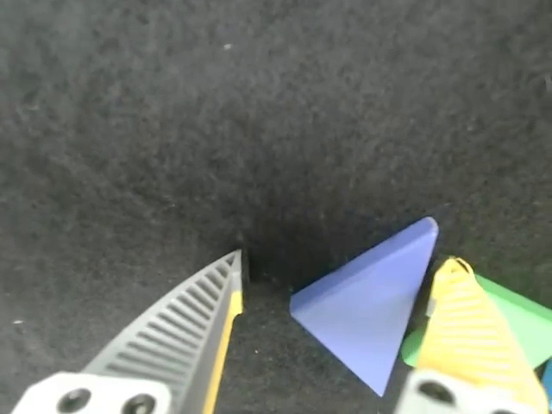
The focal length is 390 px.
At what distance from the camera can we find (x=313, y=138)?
0.092 m

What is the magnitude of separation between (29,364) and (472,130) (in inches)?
6.39

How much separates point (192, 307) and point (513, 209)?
0.277 ft

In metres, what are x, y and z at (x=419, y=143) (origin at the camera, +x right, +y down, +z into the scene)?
(0.036, -0.014, 0.092)

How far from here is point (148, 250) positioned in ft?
0.369

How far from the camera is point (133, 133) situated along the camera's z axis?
94mm

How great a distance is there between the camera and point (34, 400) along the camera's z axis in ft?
0.232

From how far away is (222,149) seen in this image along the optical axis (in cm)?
9.5

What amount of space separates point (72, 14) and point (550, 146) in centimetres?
10.8

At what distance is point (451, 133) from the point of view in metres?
0.091

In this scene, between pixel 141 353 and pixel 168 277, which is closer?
pixel 141 353

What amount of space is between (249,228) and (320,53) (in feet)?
0.159

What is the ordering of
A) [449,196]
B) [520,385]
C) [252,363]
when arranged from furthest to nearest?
[252,363] > [449,196] > [520,385]

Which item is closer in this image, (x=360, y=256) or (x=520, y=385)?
(x=520, y=385)

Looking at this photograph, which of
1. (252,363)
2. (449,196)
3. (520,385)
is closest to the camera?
(520,385)

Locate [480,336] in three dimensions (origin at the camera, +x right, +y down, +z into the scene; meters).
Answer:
(0.049, 0.031, 0.090)

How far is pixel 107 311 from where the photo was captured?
0.127 meters

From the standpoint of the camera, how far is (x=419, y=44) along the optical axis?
80 millimetres

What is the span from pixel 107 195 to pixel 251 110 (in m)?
0.045

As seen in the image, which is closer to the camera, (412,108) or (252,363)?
(412,108)

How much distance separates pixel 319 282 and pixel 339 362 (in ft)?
0.125

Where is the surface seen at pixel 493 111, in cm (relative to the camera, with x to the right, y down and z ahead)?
(5.0, -2.0, 8.8)

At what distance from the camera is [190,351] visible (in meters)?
0.087
